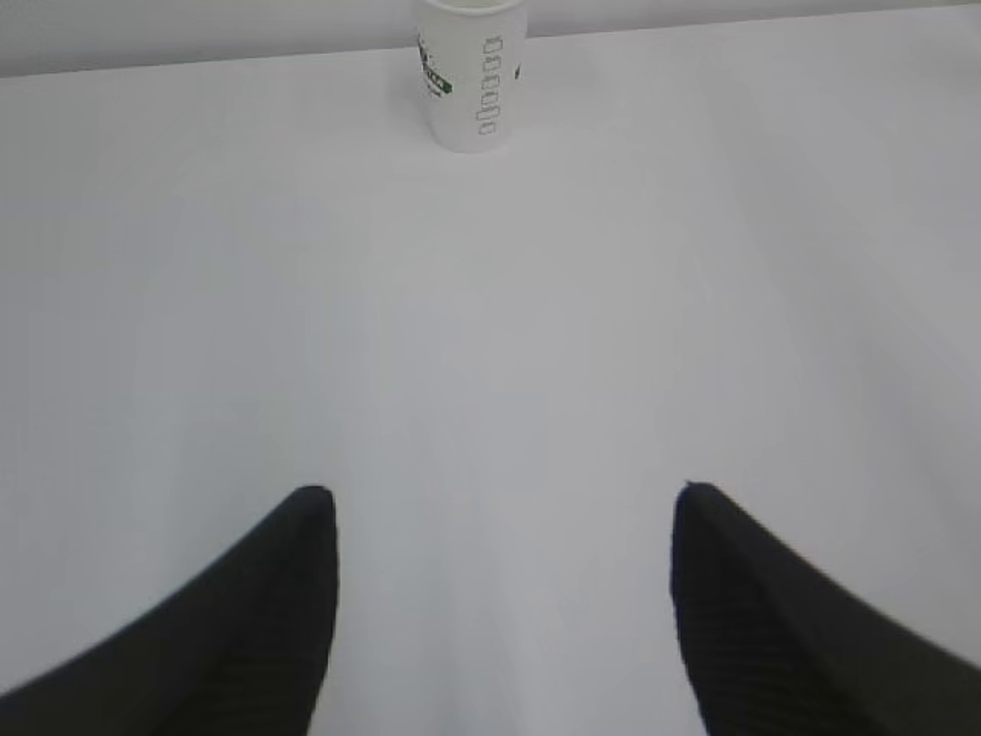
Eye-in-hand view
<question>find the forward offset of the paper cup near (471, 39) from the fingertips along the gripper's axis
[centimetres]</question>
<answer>40.0 centimetres.</answer>
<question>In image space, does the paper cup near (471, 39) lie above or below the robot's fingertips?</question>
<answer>Above.</answer>
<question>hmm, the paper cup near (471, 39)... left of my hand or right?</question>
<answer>Left.</answer>
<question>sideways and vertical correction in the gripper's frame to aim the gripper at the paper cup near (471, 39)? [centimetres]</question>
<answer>1.7 centimetres left; 8.0 centimetres up.</answer>
